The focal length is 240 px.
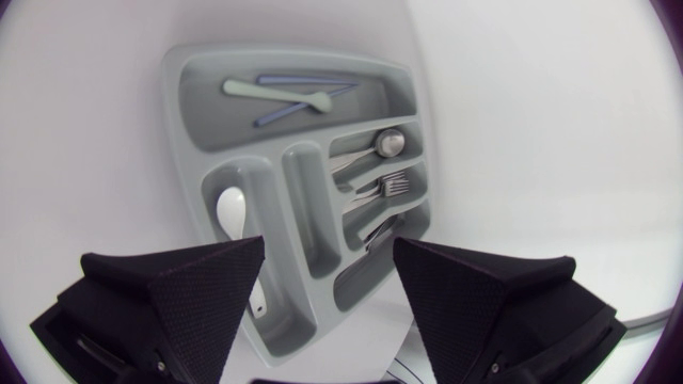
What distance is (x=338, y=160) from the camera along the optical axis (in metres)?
0.289

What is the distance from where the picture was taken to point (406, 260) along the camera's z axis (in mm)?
94

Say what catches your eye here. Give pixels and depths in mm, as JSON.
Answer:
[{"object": "pale green utensil", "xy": [284, 95], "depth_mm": 231}, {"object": "spoon", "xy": [232, 208], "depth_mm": 185}]

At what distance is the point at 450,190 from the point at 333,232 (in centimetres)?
55.3

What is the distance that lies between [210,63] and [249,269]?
0.493ft

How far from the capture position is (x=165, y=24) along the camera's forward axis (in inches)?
5.40

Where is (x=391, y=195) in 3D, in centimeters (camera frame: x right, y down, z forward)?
(9.4, 2.5, 37.6)

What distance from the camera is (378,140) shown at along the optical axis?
13.94 inches

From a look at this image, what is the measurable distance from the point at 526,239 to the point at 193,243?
0.769m

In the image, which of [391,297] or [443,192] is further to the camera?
[443,192]

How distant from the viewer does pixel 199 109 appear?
6.68 inches

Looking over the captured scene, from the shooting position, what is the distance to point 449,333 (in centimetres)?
6.0

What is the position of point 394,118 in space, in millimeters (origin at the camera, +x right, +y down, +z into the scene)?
(82, -79, 303)

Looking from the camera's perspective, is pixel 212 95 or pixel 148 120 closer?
pixel 148 120

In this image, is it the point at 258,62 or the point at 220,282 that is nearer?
the point at 220,282

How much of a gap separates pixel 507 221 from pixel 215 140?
721 millimetres

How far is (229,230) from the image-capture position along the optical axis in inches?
7.35

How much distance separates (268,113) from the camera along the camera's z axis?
222 millimetres
